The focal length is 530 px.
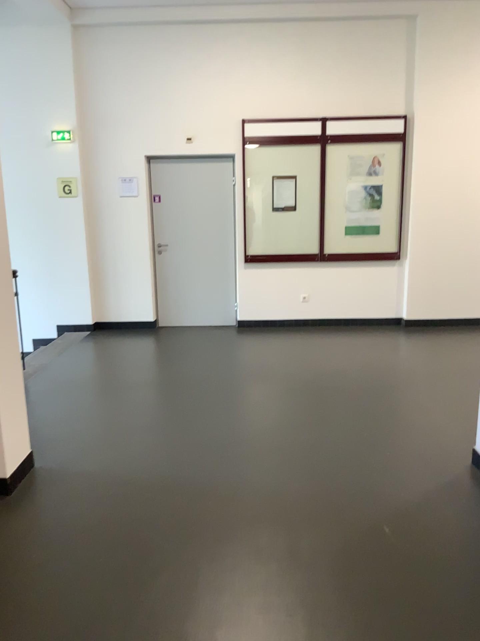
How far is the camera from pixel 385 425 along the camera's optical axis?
11.6 ft

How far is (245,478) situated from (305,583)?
851mm

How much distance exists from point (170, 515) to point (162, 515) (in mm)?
36

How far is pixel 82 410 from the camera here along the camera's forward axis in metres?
3.84

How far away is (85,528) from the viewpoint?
245 centimetres

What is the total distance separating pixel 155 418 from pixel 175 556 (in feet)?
5.00

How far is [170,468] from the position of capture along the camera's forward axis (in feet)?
9.85

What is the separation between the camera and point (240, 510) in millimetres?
2572

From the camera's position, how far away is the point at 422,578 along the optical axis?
2100mm

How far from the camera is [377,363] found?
16.0 ft

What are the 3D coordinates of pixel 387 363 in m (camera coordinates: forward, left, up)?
(4.89, -1.34, -0.41)

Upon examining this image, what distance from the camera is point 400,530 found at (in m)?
2.40

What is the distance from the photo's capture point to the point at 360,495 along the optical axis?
2.69m

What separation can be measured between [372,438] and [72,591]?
6.54 ft

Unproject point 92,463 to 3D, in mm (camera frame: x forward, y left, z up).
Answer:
(3061, 851, -827)

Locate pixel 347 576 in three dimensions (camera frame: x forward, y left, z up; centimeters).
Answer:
(211, -42, -102)
